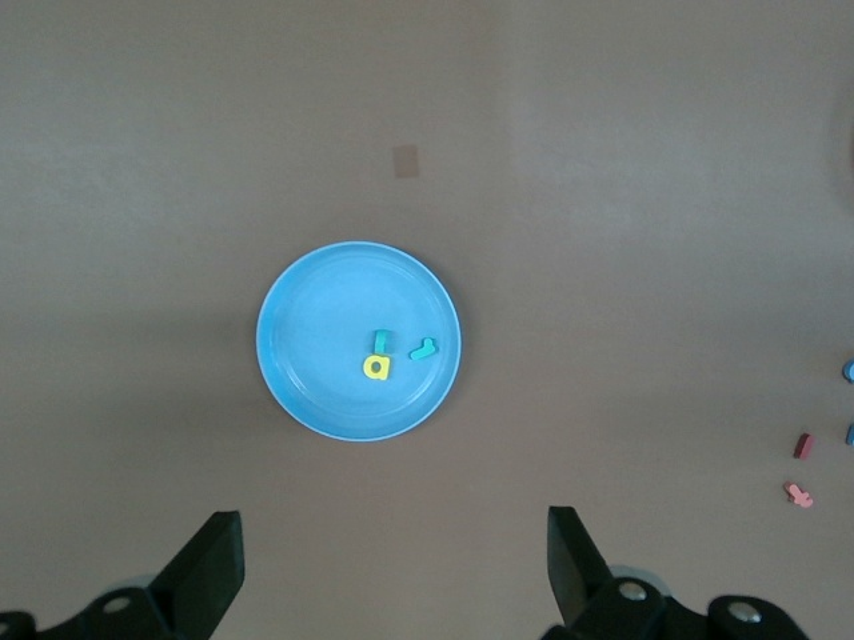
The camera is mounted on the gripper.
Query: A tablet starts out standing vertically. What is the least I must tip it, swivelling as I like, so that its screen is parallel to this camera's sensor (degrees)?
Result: 81°
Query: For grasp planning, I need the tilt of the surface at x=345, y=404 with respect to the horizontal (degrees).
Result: 10°
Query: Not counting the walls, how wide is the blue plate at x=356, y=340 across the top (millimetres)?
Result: 188mm
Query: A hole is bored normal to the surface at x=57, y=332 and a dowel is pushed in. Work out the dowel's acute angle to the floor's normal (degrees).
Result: 0°
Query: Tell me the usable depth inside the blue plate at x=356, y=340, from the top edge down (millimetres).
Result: 18mm
